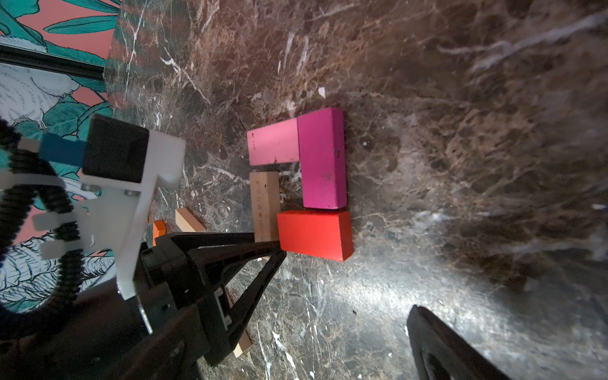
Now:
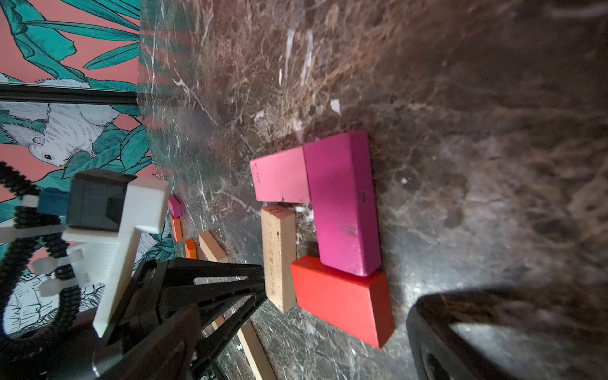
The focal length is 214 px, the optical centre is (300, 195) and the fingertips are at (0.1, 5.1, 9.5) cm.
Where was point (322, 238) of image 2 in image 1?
[306, 187]
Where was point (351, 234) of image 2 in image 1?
[329, 179]
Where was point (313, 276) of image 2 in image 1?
[296, 218]
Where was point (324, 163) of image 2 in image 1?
[313, 129]
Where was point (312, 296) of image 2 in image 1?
[294, 235]
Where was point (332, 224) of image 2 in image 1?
[315, 173]
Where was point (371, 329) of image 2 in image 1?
[338, 248]
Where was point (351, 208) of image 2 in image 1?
[330, 160]
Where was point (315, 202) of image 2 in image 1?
[303, 159]
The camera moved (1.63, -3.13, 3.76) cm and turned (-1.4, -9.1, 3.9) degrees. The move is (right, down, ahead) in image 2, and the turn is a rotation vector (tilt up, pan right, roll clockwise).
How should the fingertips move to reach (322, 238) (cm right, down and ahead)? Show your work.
Same point in image 1: (306, 187)
Lens distortion: small
With the camera's turn undone = (306, 187) rotated by (1.4, 9.1, -3.9) degrees = (340, 180)
Disparity in y = 180 - 238 = -58 px
Pixels from centre = 180 - 195 = -15 px
Depth = (focal length * move down - pixels from centre * move ahead) / disparity = (214 * (-3.13) - (-15) * 3.76) / (-58) = (-669.82 - (-56.4)) / (-58) = -613.42 / (-58) = 10.6 cm
Right of the camera = (x - centre x) * depth / focal length = (322 - 300) * 10.6 / 214 = 1.1 cm
Down from the camera = (y - centre y) * depth / focal length = (238 - 195) * 10.6 / 214 = 2.1 cm
From the fingertips = (right, down, depth) - fingertips = (1.1, 2.1, 10.6) - (0.1, 5.1, 9.5) = (1.0, -3.0, 1.1) cm
Is that point where the fingertips would close? no
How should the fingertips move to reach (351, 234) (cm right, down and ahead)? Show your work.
Same point in image 1: (329, 179)
Lens distortion: small
With the camera's turn undone = (329, 179) rotated by (1.4, 9.1, -3.9) degrees = (363, 170)
Disparity in y = 170 - 234 = -64 px
Pixels from centre = 170 - 195 = -25 px
Depth = (focal length * move down - pixels from centre * move ahead) / disparity = (214 * (-3.13) - (-25) * 3.76) / (-64) = (-669.82 - (-94)) / (-64) = -575.82 / (-64) = 9.0 cm
Right of the camera = (x - centre x) * depth / focal length = (351 - 300) * 9.0 / 214 = 2.1 cm
Down from the camera = (y - centre y) * depth / focal length = (234 - 195) * 9.0 / 214 = 1.6 cm
From the fingertips = (right, down, depth) - fingertips = (2.1, 1.6, 9.0) - (0.1, 5.1, 9.5) = (2.0, -3.5, -0.5) cm
Is that point where the fingertips would close? no
